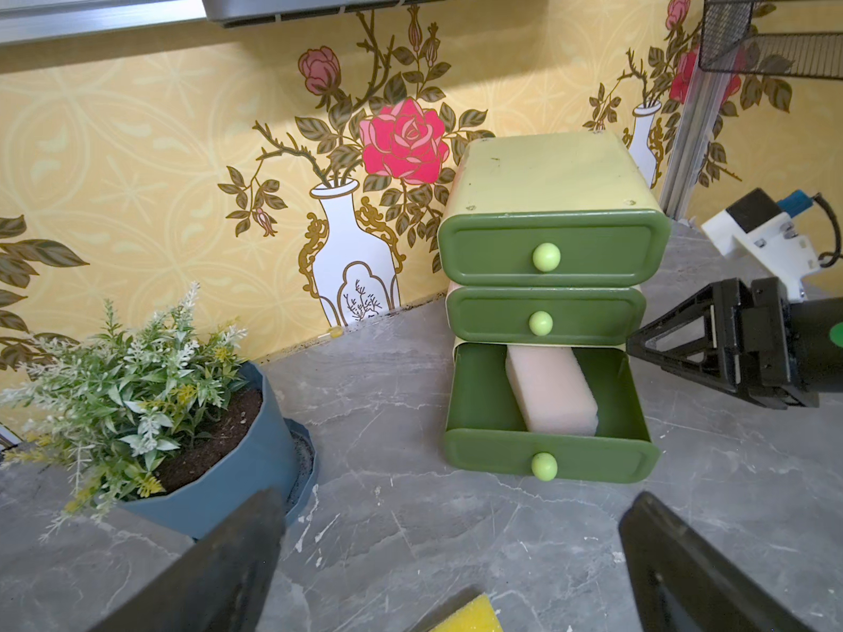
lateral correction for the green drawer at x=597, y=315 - Right
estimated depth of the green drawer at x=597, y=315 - 328 mm
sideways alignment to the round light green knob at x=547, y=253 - 85 mm right
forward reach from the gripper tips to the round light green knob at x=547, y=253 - 224 mm
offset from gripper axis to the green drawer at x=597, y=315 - 139 mm right, then 65 mm down
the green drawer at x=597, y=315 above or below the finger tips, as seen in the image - Above
